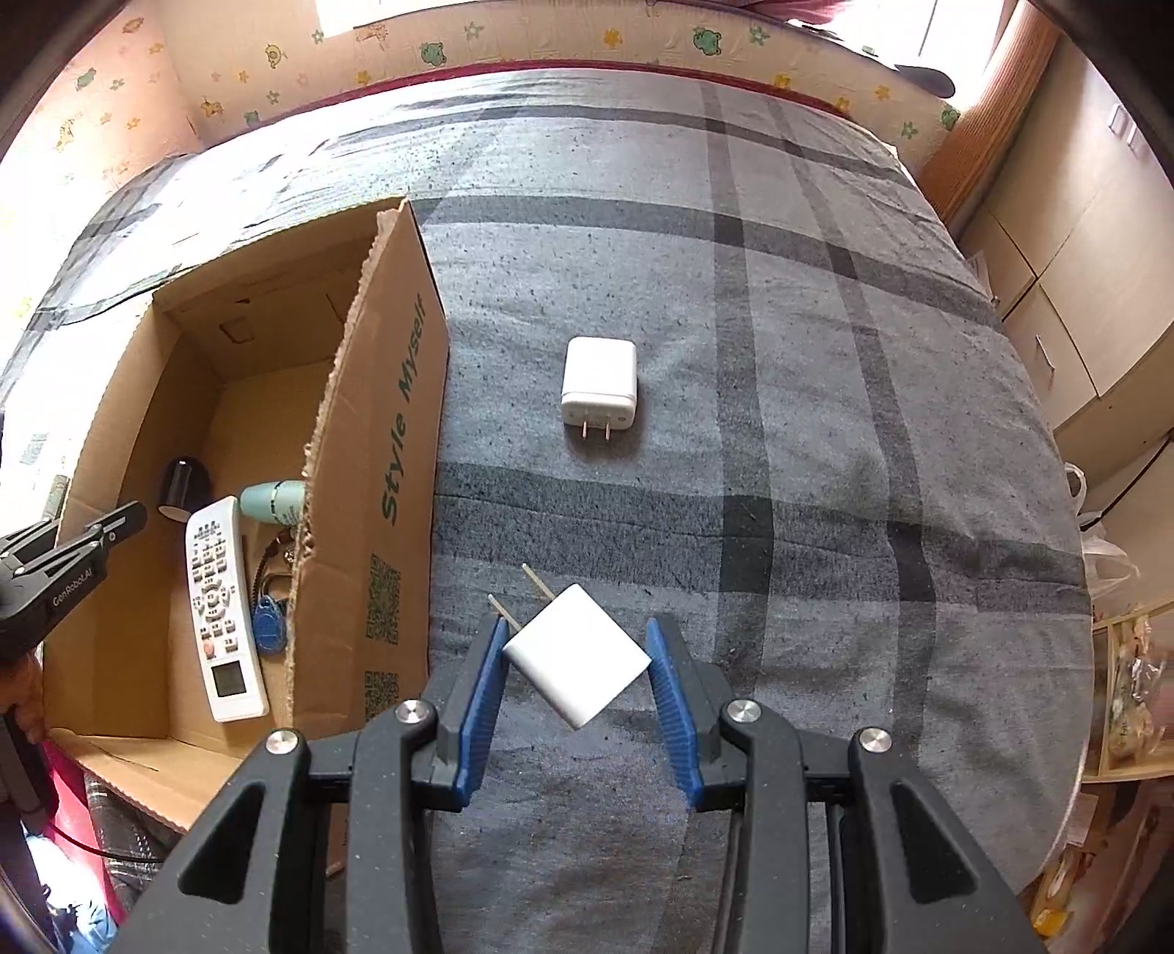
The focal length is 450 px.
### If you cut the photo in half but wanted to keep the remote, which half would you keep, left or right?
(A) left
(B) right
A

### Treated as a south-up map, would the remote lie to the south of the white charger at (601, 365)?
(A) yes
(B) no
B

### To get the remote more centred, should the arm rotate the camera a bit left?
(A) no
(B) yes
B

